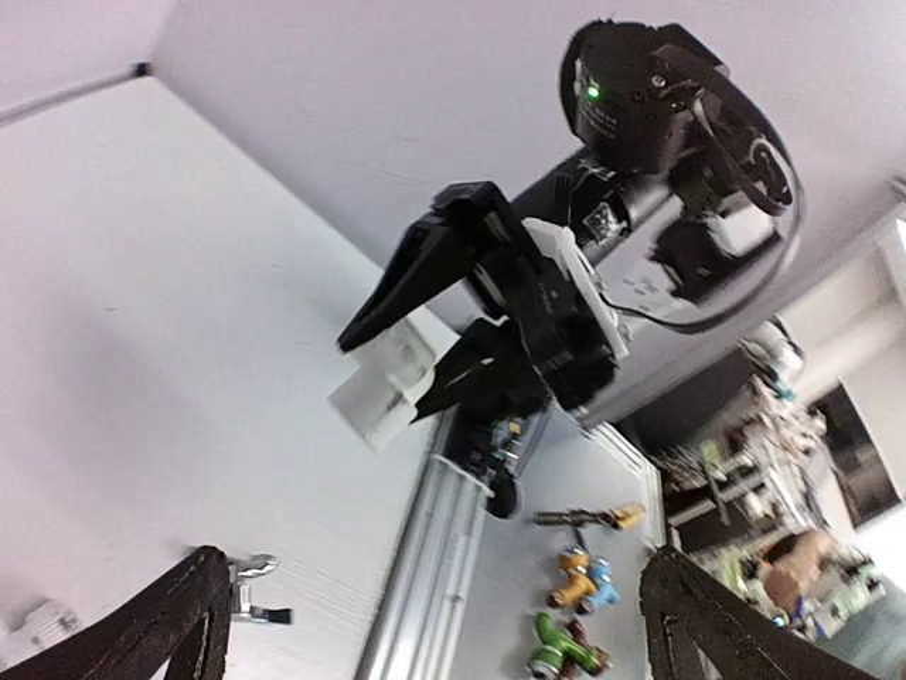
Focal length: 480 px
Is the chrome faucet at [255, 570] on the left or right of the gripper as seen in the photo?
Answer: left
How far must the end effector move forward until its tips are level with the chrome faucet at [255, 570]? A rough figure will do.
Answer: 183 millimeters
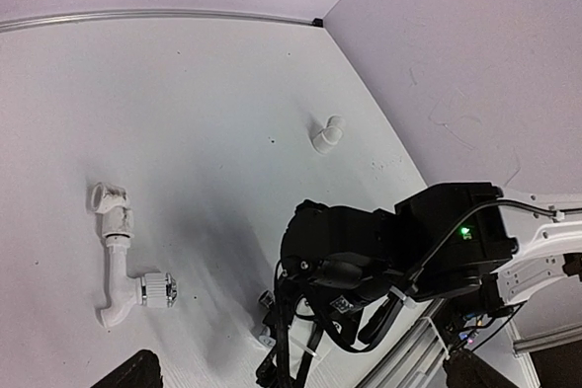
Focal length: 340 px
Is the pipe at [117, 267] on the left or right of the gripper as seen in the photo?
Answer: left
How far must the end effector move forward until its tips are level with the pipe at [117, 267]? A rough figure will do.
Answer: 186 millimeters
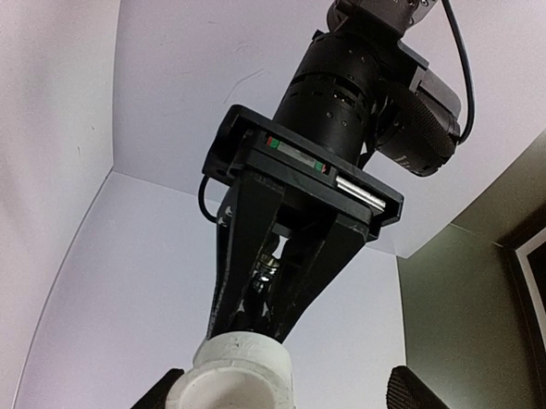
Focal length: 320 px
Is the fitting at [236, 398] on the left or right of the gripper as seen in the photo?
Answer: left
